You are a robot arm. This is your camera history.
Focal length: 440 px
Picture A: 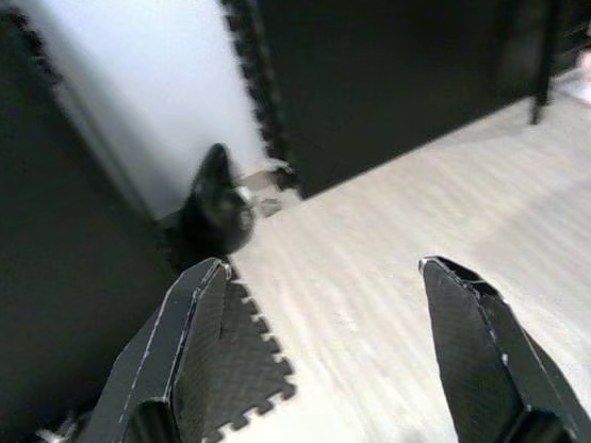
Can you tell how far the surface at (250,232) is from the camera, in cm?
105.8
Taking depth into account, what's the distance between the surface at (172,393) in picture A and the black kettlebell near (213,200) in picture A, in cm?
91.9
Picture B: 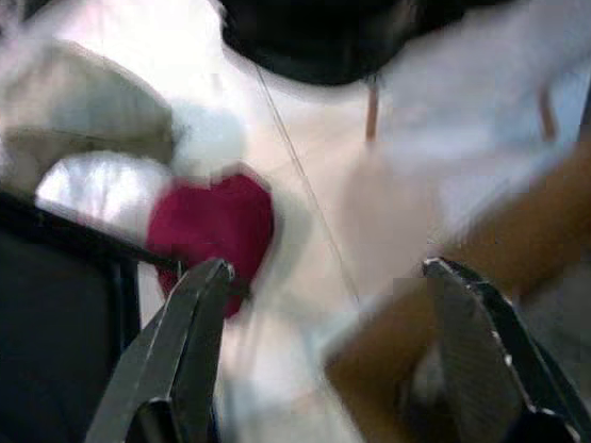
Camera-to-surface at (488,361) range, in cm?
7.8
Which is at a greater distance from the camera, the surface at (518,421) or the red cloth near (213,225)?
red cloth near (213,225)
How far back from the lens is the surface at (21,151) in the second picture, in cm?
93.2
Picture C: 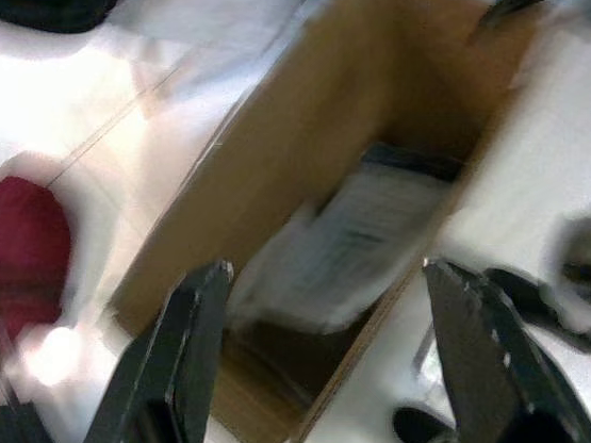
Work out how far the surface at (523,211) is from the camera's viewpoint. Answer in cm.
65.3
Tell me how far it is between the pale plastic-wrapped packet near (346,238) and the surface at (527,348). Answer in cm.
55.6
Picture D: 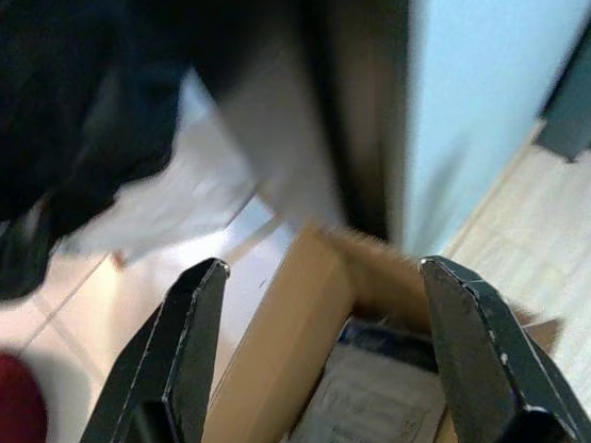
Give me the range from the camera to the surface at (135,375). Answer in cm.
7.0
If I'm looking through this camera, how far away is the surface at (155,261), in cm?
87.3
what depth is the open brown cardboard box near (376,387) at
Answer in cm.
59.7
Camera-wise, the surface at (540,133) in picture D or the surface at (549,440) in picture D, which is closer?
surface at (549,440) in picture D
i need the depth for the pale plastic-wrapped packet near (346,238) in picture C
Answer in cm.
62.8
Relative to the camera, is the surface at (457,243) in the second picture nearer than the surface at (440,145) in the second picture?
yes
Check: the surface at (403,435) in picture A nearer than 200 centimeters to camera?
yes
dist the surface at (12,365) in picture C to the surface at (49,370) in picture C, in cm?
6.0
